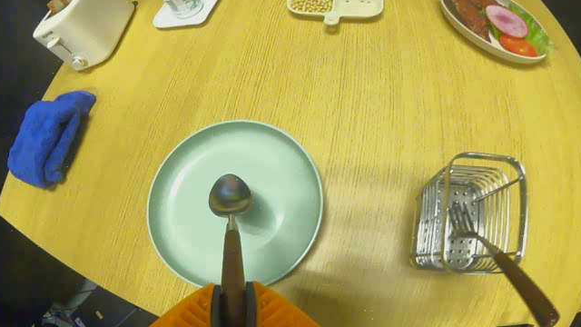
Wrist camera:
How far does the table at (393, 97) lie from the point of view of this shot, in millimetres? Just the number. 354
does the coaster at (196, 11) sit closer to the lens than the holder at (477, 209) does nope
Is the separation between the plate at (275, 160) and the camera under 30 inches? yep
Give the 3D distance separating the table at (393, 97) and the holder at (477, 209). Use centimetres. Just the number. 18
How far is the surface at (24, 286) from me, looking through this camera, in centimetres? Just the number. 67
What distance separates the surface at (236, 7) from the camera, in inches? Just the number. 19
